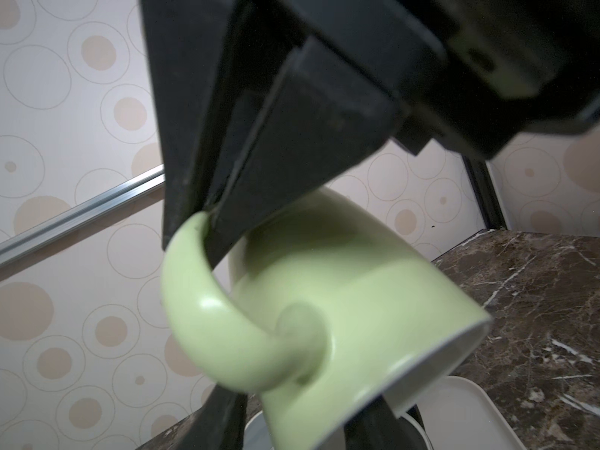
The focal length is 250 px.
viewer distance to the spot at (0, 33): 0.433 m
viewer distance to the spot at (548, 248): 0.443 m
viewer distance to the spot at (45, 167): 0.462 m
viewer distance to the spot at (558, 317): 0.323 m
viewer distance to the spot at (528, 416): 0.247 m
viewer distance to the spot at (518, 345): 0.316 m
